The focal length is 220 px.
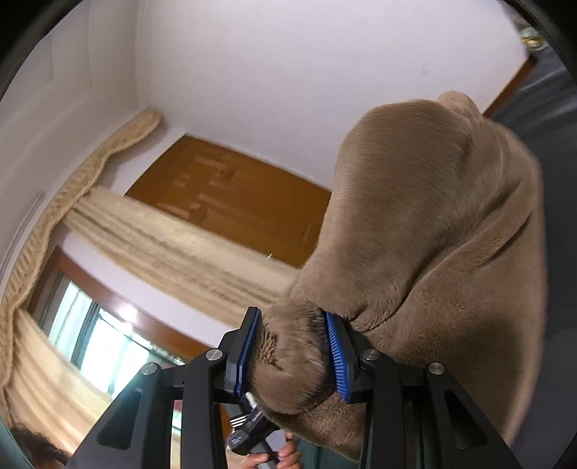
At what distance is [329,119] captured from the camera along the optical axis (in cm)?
131.7

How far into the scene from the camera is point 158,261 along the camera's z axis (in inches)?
39.84

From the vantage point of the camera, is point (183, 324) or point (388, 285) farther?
point (183, 324)

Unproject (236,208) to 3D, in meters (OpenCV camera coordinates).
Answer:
(-0.388, -0.308, 1.481)

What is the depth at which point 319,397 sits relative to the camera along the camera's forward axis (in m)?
0.077

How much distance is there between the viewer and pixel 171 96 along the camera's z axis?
135.7 cm

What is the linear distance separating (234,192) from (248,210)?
0.183 m

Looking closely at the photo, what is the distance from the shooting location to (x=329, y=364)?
8.3 centimetres

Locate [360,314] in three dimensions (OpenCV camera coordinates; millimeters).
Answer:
(30, 27, 95)

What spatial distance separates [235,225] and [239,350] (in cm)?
140.6

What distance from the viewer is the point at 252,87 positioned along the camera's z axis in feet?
4.028

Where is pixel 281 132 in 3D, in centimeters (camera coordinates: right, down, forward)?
(-8.8, -91.6, 151.5)

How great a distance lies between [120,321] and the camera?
39.68 inches

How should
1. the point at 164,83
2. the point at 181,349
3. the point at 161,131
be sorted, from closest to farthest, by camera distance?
1. the point at 181,349
2. the point at 164,83
3. the point at 161,131

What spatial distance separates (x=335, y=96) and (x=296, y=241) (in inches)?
40.38

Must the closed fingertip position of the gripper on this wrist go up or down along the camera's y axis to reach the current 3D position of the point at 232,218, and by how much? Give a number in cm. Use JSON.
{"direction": "up", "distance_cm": 27.1}

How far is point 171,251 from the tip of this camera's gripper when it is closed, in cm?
109.8

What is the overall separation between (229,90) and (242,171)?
2.185 ft

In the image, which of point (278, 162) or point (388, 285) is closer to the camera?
point (388, 285)

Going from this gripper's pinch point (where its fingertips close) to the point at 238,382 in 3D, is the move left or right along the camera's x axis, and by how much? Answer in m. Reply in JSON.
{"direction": "left", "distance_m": 0.020}

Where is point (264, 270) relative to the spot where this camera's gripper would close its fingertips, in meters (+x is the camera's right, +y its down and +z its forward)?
(-0.146, 0.050, 1.012)

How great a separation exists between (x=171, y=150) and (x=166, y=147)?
3.59 inches

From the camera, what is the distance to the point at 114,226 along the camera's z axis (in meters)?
0.967

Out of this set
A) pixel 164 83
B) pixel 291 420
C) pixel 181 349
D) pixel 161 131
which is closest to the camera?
pixel 291 420

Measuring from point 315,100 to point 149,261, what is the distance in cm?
139.4

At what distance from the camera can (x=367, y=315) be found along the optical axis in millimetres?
94

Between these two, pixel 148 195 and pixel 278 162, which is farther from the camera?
pixel 278 162
